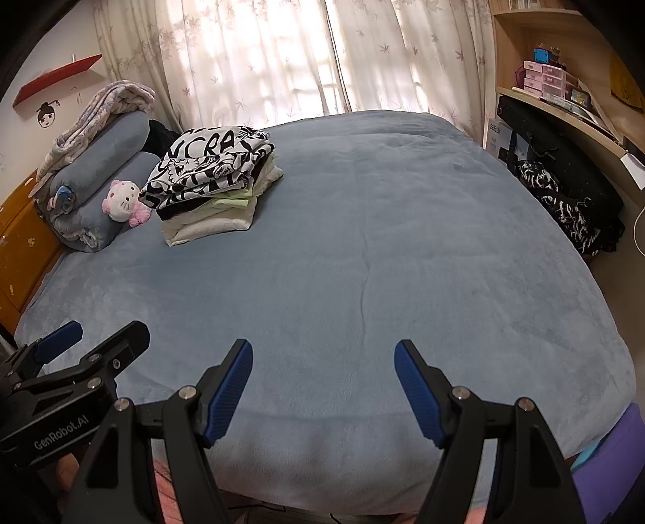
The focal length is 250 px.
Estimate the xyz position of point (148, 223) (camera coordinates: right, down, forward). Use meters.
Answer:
(-0.600, -0.188, 0.694)

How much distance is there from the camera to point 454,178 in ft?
1.727

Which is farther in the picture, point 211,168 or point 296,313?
point 211,168

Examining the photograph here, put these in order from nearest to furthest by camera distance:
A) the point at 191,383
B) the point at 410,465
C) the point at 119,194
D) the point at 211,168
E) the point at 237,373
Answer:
the point at 237,373 → the point at 410,465 → the point at 191,383 → the point at 211,168 → the point at 119,194

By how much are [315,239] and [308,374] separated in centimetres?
25.2

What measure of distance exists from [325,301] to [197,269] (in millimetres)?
279

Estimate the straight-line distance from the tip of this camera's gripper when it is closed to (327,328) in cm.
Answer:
20.3

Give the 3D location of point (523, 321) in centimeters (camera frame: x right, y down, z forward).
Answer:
(27.7, 6.0, 25.7)

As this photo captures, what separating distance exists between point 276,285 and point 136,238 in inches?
23.37

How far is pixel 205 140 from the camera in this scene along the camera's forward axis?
534 millimetres

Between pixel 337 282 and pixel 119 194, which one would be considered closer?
pixel 337 282

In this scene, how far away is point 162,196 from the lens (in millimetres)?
473

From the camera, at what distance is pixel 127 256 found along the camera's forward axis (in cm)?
57.4

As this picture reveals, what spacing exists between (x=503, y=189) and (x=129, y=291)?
37.25 inches

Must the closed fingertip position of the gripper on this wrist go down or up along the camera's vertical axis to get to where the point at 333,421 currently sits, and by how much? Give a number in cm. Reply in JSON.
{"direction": "down", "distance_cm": 11.5}

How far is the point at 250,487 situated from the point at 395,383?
7.91 inches

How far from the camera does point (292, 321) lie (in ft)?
1.133

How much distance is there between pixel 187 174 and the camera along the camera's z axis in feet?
1.501

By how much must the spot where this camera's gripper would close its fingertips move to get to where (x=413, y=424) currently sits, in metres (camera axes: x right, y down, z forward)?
(0.093, 0.114, 0.084)

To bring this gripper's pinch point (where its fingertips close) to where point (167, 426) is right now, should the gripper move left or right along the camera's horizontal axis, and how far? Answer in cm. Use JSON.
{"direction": "left", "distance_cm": 5.2}

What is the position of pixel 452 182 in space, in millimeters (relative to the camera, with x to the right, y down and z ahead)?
(315, -231, 515)

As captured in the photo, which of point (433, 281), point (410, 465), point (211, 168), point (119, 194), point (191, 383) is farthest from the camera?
point (119, 194)

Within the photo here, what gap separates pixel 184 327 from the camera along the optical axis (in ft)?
1.187

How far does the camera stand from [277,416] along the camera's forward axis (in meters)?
0.243

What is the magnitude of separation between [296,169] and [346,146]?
184mm

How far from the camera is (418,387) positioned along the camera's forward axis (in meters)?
0.089

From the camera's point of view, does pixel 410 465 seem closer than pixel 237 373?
No
